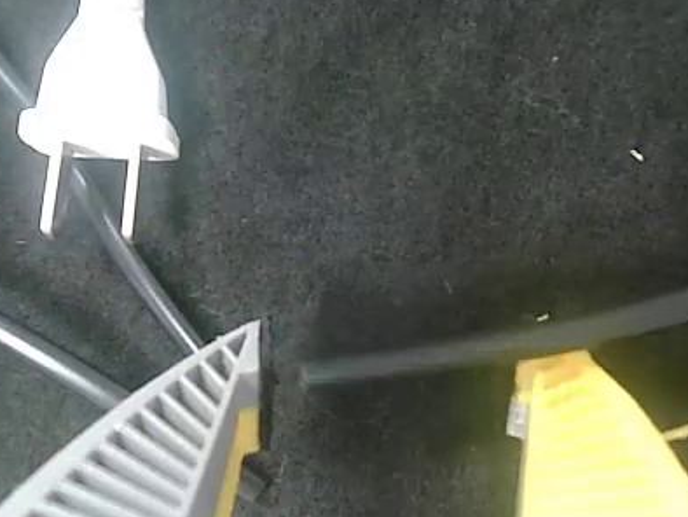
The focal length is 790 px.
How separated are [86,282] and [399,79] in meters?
0.07

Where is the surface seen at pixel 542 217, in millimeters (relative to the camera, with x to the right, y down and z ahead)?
(31, -7, 126)

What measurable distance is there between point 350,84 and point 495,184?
0.095ft

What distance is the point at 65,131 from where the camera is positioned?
0.13 m

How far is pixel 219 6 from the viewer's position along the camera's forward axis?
0.14 metres

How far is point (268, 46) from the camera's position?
13.4 cm

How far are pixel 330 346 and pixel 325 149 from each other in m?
0.03

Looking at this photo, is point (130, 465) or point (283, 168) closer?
point (130, 465)

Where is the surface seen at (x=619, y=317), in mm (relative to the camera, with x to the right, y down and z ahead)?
(41, 9, 119)

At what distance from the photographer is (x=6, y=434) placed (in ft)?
0.48

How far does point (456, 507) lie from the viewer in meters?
0.13

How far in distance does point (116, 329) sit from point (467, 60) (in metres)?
0.07

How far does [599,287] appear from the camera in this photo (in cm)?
12.4

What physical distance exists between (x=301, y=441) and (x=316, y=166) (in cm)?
4.6

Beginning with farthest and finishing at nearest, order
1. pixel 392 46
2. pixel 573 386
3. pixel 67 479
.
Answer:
pixel 392 46 → pixel 573 386 → pixel 67 479

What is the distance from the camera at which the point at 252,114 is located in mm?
134

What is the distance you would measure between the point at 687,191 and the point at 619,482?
2.01 inches

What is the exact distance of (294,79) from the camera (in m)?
0.13

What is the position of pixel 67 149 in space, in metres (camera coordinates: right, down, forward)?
(-0.045, -0.018, 0.129)

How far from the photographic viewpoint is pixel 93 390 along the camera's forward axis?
0.14 metres

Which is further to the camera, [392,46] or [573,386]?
[392,46]

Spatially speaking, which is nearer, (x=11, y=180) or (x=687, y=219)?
(x=687, y=219)

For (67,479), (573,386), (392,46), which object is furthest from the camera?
(392,46)
